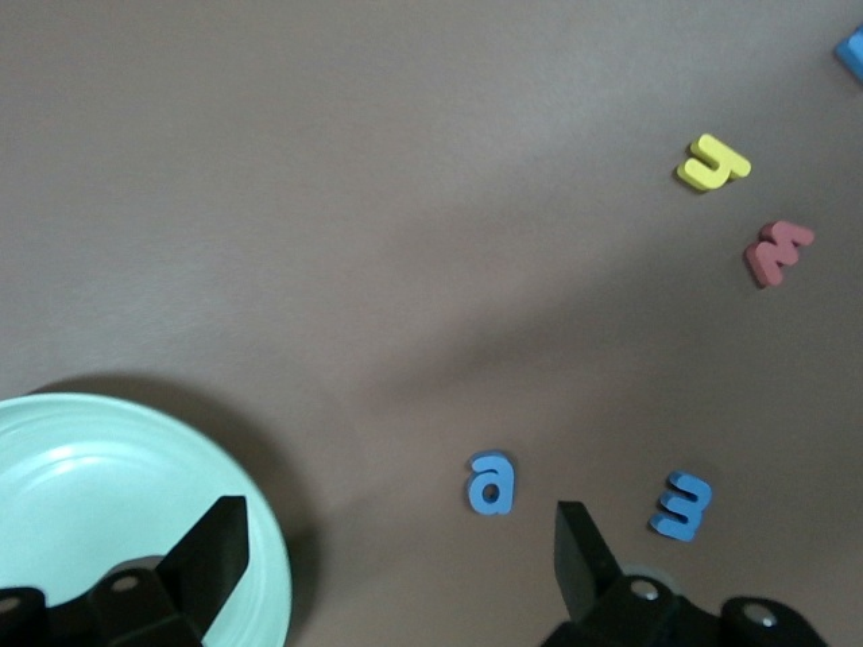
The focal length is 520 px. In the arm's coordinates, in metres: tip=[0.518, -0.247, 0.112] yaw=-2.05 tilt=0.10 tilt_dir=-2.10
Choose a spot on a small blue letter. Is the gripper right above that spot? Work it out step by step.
Small blue letter: at (492, 481)
Spot straight below the gripper: (394, 426)
Error right in the image ≈ 0.052 m
Error up in the image ≈ -0.031 m
Image right, in the arm's axes = (cos(yaw), sin(yaw)) = (cos(-2.05), sin(-2.05)) = (-0.461, -0.887)
Image up, in the arm's axes = (-sin(yaw), cos(yaw)) = (0.887, -0.461)
Move = error right · image right + error up · image up = 0.052 · (-0.461, -0.887) + (-0.031) · (0.887, -0.461) = (-0.051, -0.032) m
Target = tip + move = (0.518, -0.247) + (-0.051, -0.032) = (0.467, -0.279) m
Length of the move = √((-0.051)² + (-0.032)²) = 0.060 m
Lined up (within 0.02 m)? 0.060 ≥ 0.02, so no
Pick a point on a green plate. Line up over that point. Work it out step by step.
Green plate: at (105, 479)
Spot straight below the gripper: (394, 426)
Error right in the image ≈ -0.146 m
Error up in the image ≈ -0.019 m
Image right, in the arm's axes = (cos(yaw), sin(yaw)) = (cos(-2.05), sin(-2.05)) = (-0.461, -0.887)
Image up, in the arm's axes = (-sin(yaw), cos(yaw)) = (0.887, -0.461)
Move = error right · image right + error up · image up = -0.146 · (-0.461, -0.887) + (-0.019) · (0.887, -0.461) = (0.050, 0.138) m
Target = tip + move = (0.518, -0.247) + (0.050, 0.138) = (0.568, -0.109) m
Length of the move = √(0.050² + 0.138²) = 0.147 m
Lined up to begin with (within 0.02 m)? 0.147 ≥ 0.02, so no
